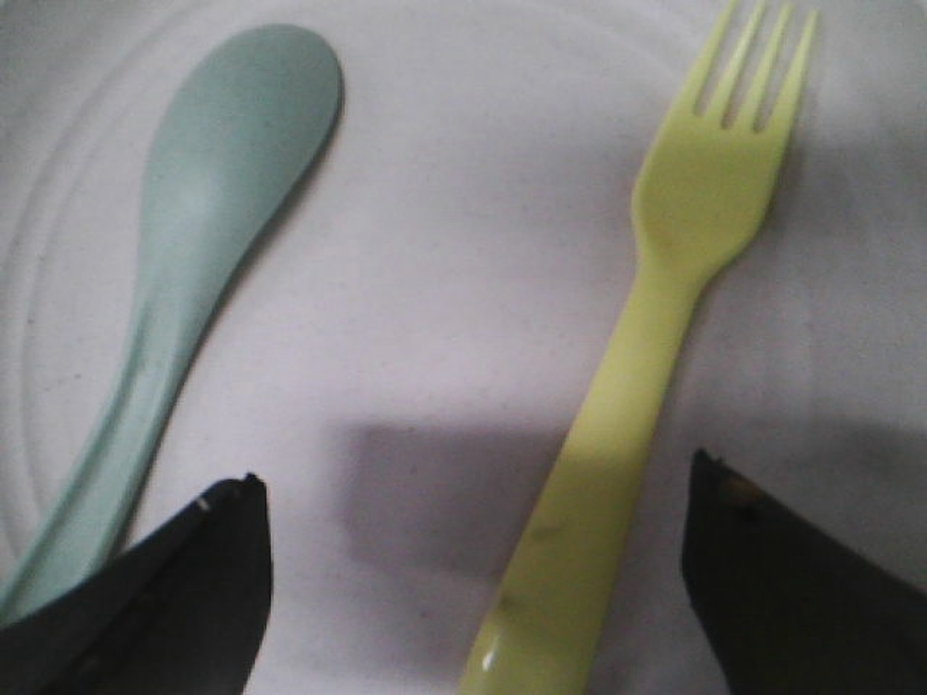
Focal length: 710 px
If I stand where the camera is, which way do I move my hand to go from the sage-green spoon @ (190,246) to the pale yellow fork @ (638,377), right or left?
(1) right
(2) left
(1)
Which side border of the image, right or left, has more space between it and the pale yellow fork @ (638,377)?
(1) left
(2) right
(1)
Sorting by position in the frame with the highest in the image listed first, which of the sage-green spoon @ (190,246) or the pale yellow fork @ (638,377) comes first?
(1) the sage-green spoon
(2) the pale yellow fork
(1)
